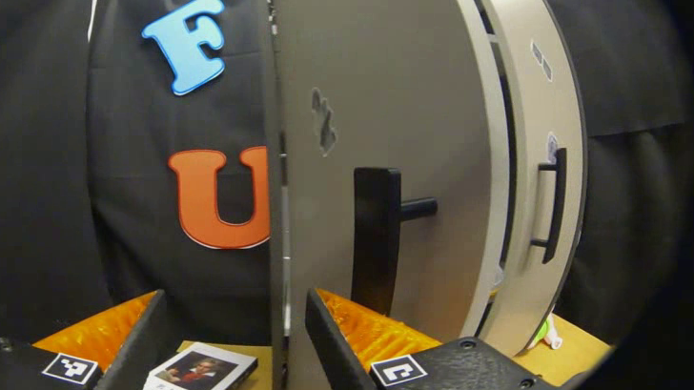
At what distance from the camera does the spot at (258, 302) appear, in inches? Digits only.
31.4
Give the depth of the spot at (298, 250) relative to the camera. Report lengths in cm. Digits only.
31.7
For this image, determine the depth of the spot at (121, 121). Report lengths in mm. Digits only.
645
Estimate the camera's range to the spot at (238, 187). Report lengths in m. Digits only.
0.766
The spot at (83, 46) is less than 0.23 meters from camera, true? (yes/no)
No
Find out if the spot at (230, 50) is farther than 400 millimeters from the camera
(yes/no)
Yes
